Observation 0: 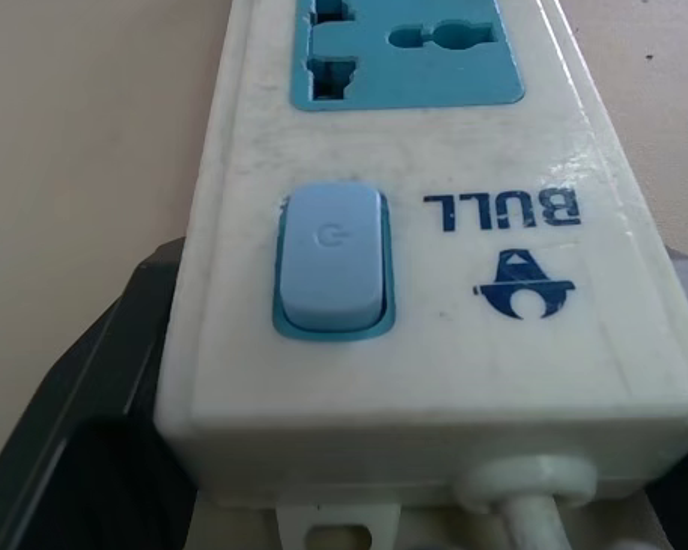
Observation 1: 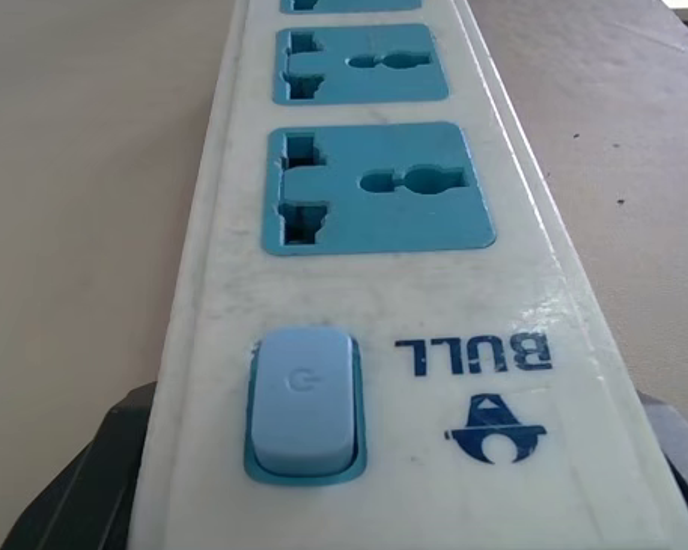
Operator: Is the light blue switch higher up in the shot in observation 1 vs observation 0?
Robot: no
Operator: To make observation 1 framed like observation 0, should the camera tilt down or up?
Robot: down
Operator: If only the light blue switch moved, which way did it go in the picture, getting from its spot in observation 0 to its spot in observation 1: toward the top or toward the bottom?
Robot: toward the bottom
